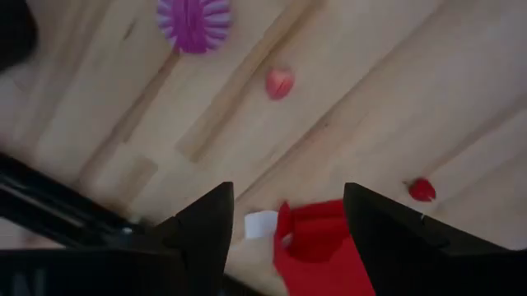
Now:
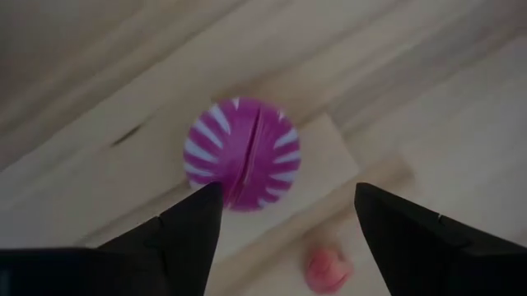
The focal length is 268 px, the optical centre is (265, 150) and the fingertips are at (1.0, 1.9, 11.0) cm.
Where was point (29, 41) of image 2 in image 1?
out of view
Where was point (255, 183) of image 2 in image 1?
[196, 25]
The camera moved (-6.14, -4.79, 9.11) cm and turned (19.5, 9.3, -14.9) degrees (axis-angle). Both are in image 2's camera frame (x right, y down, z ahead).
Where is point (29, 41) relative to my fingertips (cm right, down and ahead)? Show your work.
Match in image 1: out of view, so can't triangulate
Depth by eye: about 13.4 cm
Right of the camera: about -12.0 cm
Down from the camera: about -5.5 cm
From the fingertips = (right, down, depth) - fingertips = (-12.0, -5.5, 13.4) - (1.0, 1.9, 11.0) = (-13.0, -7.4, 2.4) cm
If I closed now, would that point be between the fingertips? no
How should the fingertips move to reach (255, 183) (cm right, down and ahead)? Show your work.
Match in image 1: (196, 25)
Lens distortion: small
With the camera's turn undone = (196, 25) rotated by (-19.5, -9.3, 14.9) degrees = (179, 103)
Shift in y = 103 - 183 = -80 px
Pixels from centre = 103 - 150 = -47 px
Depth = (focal length * move down - pixels from centre * move ahead) / shift = (268 * (-4.79) - (-47) * 9.11) / (-80) = (-1283.72 - (-428.17)) / (-80) = -855.55 / (-80) = 10.7 cm
Right of the camera = (x - centre x) * depth / focal length = (255 - 265) * 10.7 / 268 = -0.4 cm
Down from the camera = (y - centre y) * depth / focal length = (183 - 150) * 10.7 / 268 = 1.3 cm
From the fingertips = (right, down, depth) - fingertips = (-0.4, 1.3, 10.7) - (1.0, 1.9, 11.0) = (-1.4, -0.6, -0.3) cm
If I closed now, would that point be between the fingertips? yes
